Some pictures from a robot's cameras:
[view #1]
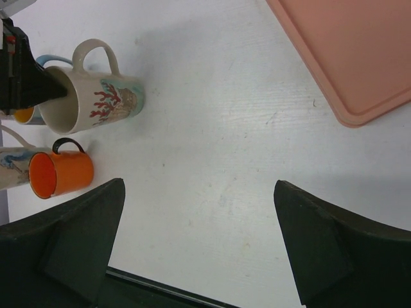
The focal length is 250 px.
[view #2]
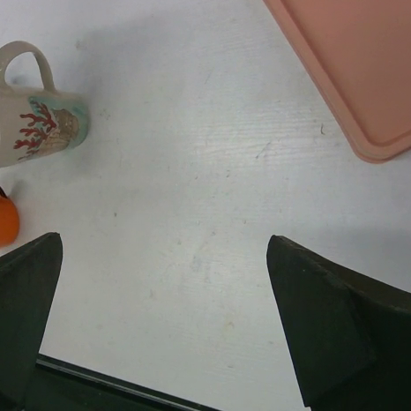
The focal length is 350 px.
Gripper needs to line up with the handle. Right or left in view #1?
left
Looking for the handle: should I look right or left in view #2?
left
